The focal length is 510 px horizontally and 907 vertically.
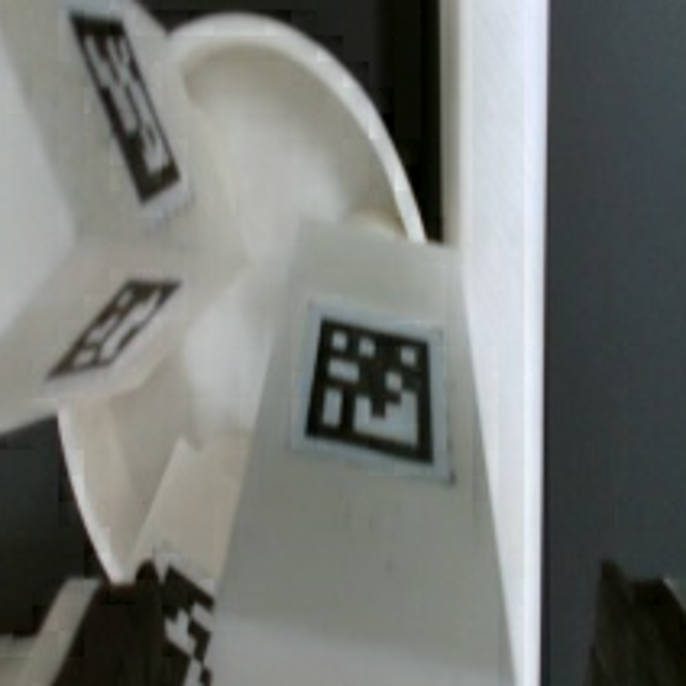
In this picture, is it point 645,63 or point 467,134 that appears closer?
point 467,134

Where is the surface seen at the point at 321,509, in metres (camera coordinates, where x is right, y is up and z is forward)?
(-0.003, -0.013, 0.072)

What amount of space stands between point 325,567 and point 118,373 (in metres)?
0.07

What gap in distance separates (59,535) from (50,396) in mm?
91

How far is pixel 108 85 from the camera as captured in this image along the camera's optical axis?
0.09 metres

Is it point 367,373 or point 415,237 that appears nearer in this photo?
point 367,373

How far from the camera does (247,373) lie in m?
0.16

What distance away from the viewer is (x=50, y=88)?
0.07 metres

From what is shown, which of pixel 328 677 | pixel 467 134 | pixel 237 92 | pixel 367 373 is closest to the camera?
pixel 328 677

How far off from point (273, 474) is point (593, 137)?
4.73 inches

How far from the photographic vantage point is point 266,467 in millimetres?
75

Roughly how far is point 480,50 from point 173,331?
0.08 m

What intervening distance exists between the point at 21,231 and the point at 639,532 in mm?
176

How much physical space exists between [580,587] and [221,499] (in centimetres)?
11.9

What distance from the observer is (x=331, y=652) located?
0.205 ft

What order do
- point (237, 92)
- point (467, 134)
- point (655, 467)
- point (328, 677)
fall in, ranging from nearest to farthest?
point (328, 677) → point (467, 134) → point (237, 92) → point (655, 467)

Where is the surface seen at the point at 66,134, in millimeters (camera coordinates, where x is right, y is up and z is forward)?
(-39, 17, 73)

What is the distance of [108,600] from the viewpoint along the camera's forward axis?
74mm

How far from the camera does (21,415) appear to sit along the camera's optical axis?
0.315 ft

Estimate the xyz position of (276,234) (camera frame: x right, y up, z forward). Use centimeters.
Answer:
(-1.9, 1.8, 15.0)

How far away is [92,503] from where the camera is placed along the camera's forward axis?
142mm

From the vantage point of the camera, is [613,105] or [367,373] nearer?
[367,373]

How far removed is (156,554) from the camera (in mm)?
120
